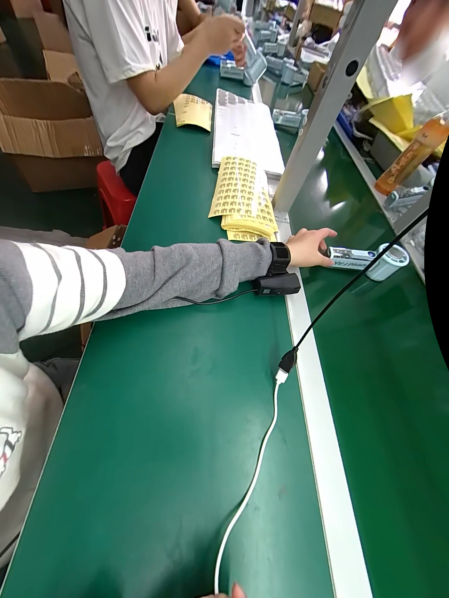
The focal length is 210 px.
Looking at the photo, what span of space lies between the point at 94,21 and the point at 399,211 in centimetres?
89.7

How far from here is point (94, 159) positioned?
1.251m

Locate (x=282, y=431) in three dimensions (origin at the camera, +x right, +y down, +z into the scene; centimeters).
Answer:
(7.5, 17.1, 27.3)

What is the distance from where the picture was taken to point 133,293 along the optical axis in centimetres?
26.3

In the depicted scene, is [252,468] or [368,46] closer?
[252,468]

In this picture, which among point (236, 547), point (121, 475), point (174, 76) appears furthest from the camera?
point (174, 76)

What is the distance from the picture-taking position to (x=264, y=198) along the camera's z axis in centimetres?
47.9

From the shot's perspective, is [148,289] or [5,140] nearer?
[148,289]

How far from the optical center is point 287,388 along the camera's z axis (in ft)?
0.945

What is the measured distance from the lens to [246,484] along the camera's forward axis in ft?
0.781

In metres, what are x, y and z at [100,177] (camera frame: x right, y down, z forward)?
(-0.516, -0.509, 0.880)

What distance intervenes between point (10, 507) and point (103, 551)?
0.570 feet

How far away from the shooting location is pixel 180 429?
0.935 ft

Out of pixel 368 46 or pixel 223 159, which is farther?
pixel 223 159

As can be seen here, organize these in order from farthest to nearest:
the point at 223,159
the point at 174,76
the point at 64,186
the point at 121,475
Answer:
1. the point at 64,186
2. the point at 174,76
3. the point at 223,159
4. the point at 121,475

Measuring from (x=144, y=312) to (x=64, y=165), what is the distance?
1501 mm

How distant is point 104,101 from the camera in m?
0.626

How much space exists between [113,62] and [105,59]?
2.6 cm

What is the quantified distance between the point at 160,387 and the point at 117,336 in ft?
0.312

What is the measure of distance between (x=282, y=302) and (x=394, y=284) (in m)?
0.383

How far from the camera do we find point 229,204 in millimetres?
453

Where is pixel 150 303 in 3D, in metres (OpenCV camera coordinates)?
(-0.101, 0.006, 0.288)

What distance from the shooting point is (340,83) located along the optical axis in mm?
308
